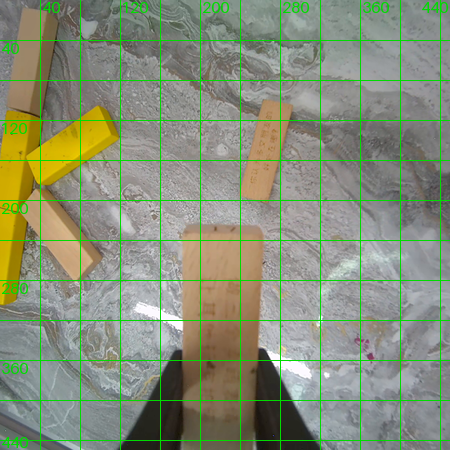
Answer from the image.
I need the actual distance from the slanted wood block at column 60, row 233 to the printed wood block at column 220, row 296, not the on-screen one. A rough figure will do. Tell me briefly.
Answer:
Straight line: 9 inches.
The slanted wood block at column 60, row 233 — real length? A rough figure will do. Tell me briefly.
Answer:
I make the slanted wood block at column 60, row 233 about 4 inches.
